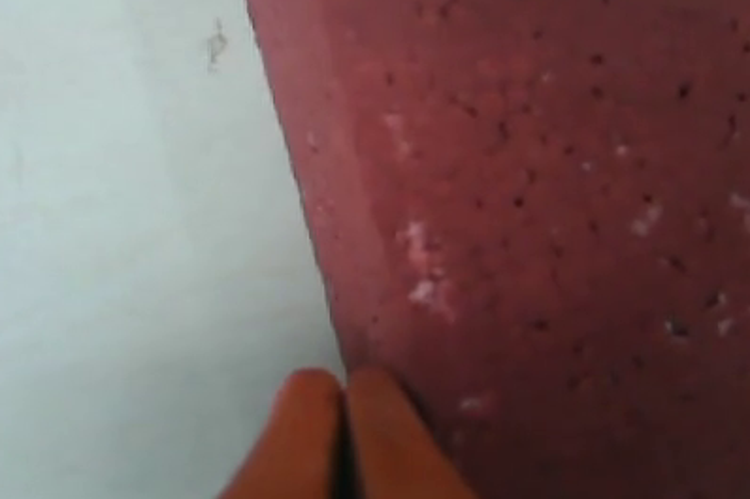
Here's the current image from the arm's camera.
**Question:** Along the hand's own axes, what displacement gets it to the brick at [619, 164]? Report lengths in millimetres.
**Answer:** Right by 33 millimetres, up by 36 millimetres, forward by 4 millimetres.

